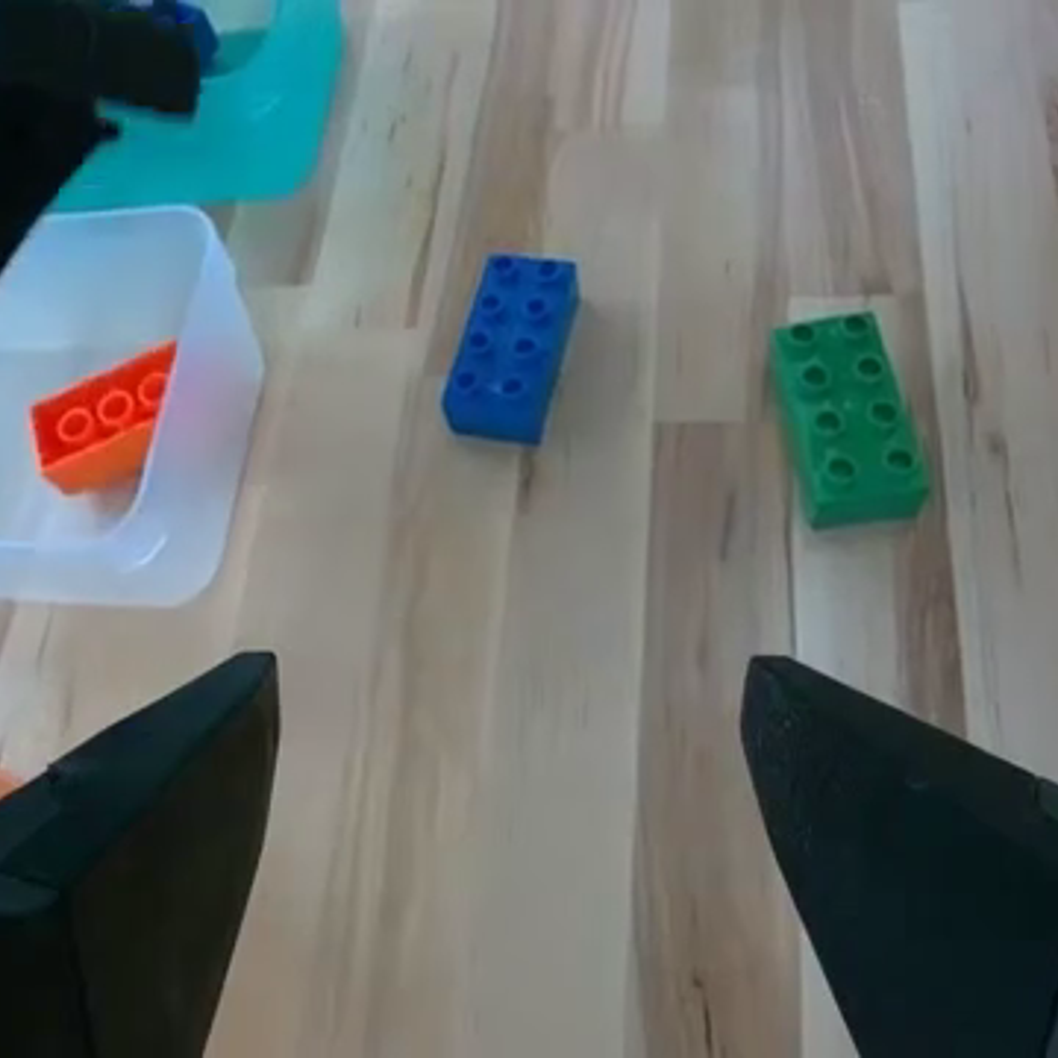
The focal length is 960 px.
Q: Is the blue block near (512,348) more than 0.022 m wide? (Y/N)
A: Y.
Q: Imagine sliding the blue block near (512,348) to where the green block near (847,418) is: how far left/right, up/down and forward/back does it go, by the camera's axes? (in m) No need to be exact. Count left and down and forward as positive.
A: -0.10, +0.03, -0.03
